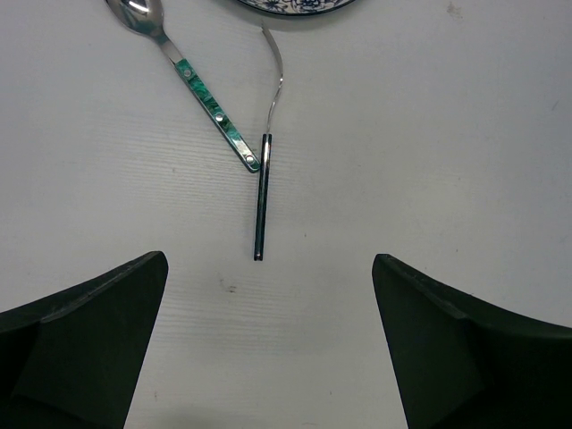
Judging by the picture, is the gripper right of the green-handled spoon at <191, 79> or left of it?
right
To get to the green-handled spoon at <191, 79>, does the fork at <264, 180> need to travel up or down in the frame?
up
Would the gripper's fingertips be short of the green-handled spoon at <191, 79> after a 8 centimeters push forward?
yes
